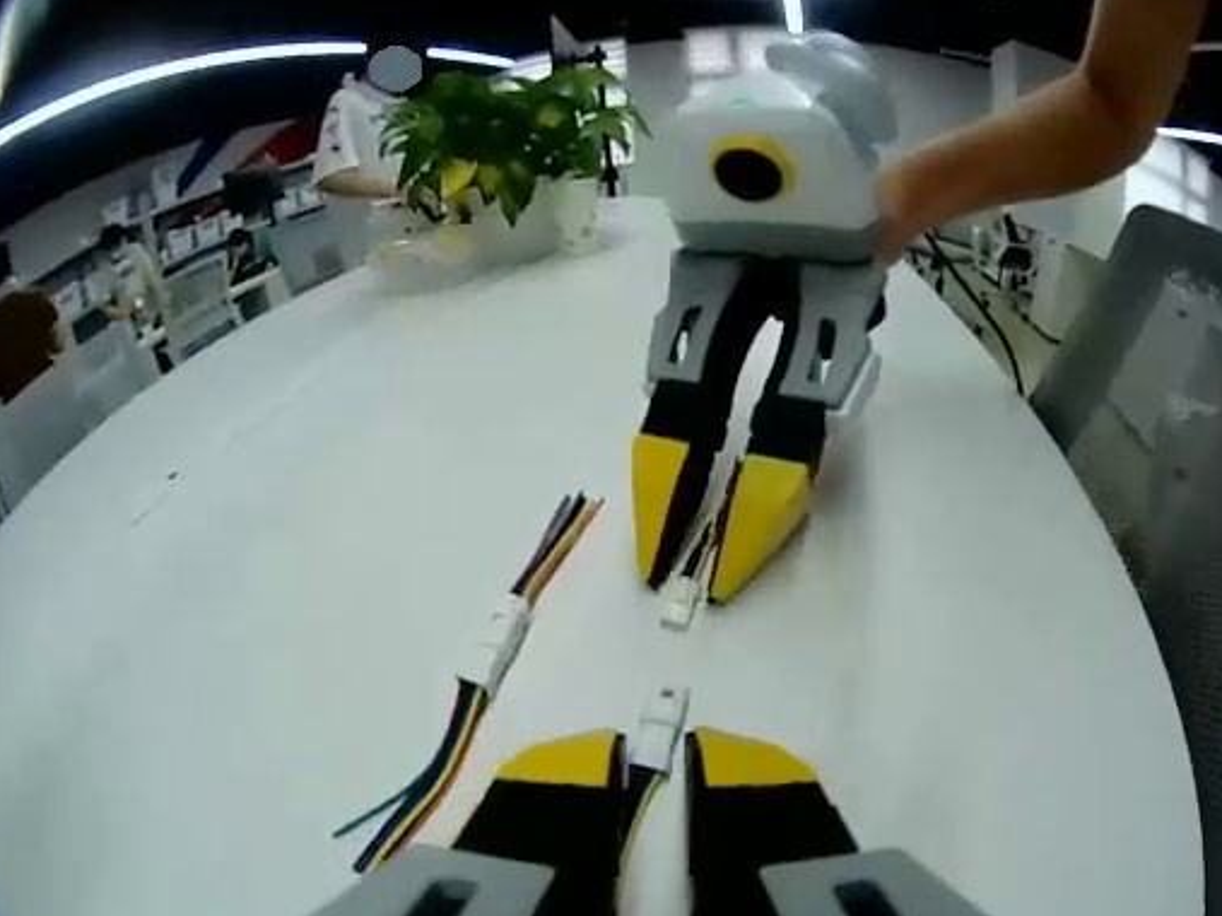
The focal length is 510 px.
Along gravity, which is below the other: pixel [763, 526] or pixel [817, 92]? pixel [763, 526]
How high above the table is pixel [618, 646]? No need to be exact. 0 centimeters
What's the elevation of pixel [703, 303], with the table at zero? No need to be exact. 7 centimeters
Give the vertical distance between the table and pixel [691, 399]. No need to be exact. 5 centimeters
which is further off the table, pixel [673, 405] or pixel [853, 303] pixel [853, 303]
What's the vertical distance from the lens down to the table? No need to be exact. 13 centimeters
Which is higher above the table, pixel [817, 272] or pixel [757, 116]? pixel [757, 116]
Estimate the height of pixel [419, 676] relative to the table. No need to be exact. 0 centimeters
